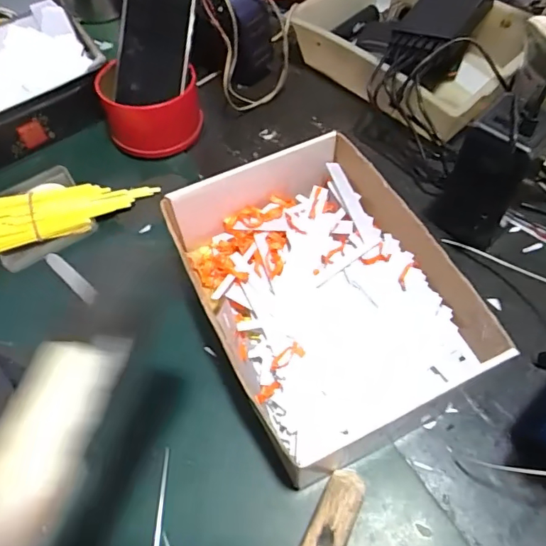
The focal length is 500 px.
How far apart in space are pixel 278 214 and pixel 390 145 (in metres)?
0.175

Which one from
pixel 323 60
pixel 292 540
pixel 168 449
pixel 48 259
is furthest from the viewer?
pixel 323 60

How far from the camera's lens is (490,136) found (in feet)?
1.216

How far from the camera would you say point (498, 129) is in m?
0.367

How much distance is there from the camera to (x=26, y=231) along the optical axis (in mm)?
485

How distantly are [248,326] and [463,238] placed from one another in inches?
8.62

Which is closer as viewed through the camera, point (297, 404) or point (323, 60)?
point (297, 404)

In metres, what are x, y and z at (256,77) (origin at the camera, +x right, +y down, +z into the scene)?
(-0.020, -0.237, 0.598)

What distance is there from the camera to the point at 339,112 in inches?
22.48

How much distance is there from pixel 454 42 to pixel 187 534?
0.495 meters

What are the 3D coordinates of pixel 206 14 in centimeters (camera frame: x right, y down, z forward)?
(-7.3, -28.2, 53.9)

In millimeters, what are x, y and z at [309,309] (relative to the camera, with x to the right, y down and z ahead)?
(29, 30, 403)

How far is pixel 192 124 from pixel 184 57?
0.233 feet

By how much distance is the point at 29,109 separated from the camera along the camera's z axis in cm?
51.1

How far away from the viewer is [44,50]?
584 mm

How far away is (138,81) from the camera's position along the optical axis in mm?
574

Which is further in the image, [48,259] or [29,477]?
[48,259]

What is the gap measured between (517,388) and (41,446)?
0.352m

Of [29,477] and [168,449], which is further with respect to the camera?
[168,449]

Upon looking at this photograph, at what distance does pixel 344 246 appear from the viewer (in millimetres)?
425

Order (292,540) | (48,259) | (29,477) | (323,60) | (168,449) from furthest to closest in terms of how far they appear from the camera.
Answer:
(323,60) > (48,259) > (168,449) > (292,540) > (29,477)

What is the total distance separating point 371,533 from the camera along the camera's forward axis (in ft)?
1.138

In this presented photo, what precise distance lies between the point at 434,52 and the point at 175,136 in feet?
0.914
